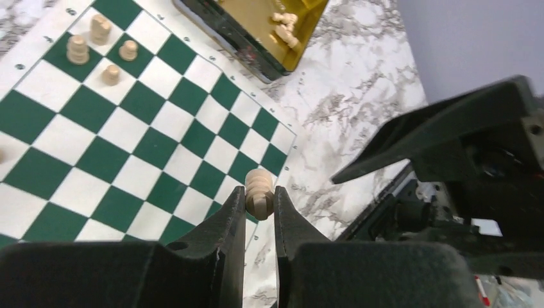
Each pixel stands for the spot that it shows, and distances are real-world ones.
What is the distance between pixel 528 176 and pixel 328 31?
1.345 feet

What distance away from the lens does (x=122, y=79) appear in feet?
0.975

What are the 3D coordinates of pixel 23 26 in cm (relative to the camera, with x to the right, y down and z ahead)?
(-23.0, -11.9, 25.3)

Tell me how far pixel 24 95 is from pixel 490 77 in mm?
808

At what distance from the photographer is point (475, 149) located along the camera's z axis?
0.619 feet

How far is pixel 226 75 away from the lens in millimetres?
368

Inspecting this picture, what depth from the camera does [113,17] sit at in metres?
0.295

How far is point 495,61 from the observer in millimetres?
595

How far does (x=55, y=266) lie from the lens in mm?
32

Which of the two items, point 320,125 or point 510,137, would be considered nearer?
point 510,137

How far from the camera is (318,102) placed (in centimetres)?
47.0

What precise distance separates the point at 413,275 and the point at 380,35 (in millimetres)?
660

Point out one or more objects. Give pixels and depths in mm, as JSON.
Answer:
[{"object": "pale-piece tin", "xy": [256, 26], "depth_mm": 402}]

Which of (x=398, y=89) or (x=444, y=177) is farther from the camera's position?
(x=398, y=89)

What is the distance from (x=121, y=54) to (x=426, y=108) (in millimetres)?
296

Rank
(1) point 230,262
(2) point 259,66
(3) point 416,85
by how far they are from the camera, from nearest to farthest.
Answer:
(1) point 230,262 → (2) point 259,66 → (3) point 416,85

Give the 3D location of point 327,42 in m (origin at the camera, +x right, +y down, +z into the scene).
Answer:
(0.094, -0.204, 0.493)

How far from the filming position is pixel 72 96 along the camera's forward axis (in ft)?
0.885
